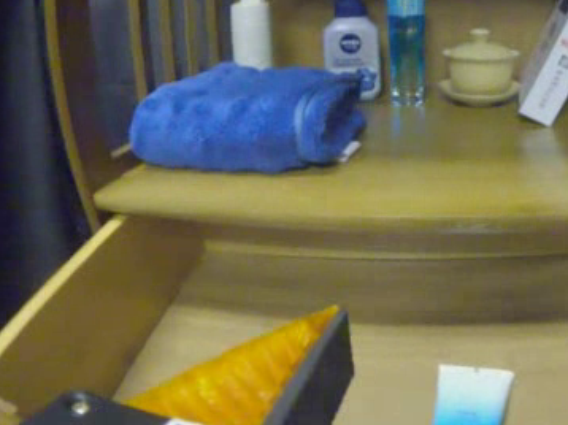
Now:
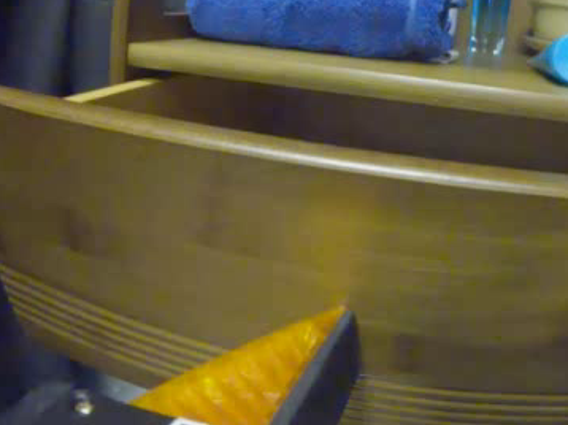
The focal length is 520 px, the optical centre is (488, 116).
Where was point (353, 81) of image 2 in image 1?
[256, 214]
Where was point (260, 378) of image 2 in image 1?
on the gripper
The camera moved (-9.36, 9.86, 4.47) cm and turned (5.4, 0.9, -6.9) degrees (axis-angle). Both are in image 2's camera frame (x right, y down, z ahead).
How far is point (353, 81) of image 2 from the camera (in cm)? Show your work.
Same point in image 1: (256, 214)
Lens distortion: too large to triangulate
Estimated depth ≈ 24.4 cm
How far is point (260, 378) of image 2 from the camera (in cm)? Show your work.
Same point in image 1: it moves with the camera, so can't triangulate
Estimated depth ≈ 9.6 cm
